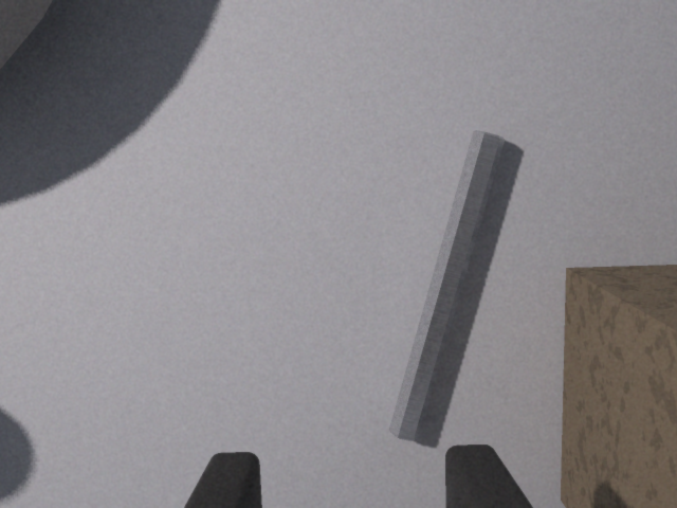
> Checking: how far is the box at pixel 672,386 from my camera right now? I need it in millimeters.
133
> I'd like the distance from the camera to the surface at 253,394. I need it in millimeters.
192
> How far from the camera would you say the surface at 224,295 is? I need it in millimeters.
188
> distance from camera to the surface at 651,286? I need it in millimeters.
166
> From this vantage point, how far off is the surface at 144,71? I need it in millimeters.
179
